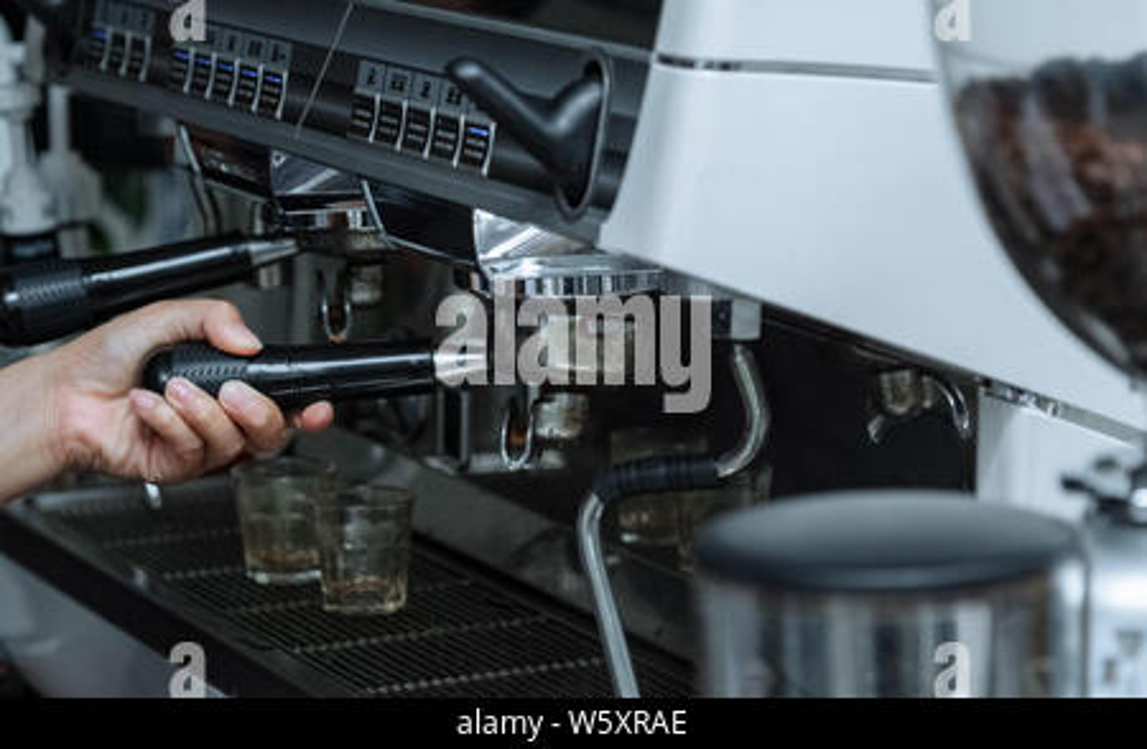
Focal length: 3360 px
In this picture, how far from the camera is the clear shot glass seen at (281,518) (feet)? Round it.
Answer:
6
Between the metal drip tray grate seen at (368,650) and the black lever seen at (312,370), which is further from where the shot was taken?
Answer:
metal drip tray grate
